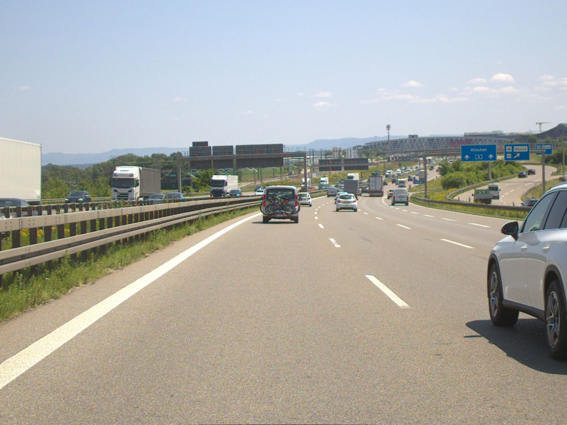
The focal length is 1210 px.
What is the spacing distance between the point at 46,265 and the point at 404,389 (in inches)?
471

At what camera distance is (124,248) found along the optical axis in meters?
28.8

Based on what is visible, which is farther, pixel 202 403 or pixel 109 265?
pixel 109 265

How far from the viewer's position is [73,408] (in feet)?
28.2

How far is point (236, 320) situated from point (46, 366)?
4186mm

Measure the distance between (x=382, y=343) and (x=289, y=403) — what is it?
3.60 meters

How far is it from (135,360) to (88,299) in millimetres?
6145

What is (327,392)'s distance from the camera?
30.5 ft

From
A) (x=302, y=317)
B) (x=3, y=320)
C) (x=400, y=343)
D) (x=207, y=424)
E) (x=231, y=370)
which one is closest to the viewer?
(x=207, y=424)

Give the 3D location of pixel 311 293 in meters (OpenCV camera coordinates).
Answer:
(0.42, 1.21, 18.33)

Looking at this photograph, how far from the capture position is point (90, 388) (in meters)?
9.41

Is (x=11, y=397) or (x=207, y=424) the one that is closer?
(x=207, y=424)

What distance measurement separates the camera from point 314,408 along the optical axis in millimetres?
8637

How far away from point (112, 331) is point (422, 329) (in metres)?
3.46

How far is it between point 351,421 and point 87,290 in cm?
1120

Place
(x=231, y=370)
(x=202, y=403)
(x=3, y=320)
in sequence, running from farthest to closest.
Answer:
(x=3, y=320) > (x=231, y=370) > (x=202, y=403)

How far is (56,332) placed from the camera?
43.0 ft

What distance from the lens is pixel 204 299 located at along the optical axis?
17200 mm

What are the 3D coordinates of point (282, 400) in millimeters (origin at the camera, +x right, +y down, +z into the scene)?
(-5, 1373, 8923)

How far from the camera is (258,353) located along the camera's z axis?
1147 cm

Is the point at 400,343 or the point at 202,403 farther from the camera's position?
the point at 400,343

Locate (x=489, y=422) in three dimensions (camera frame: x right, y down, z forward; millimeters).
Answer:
(1381, 1394, 8141)

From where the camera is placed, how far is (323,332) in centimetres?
1325
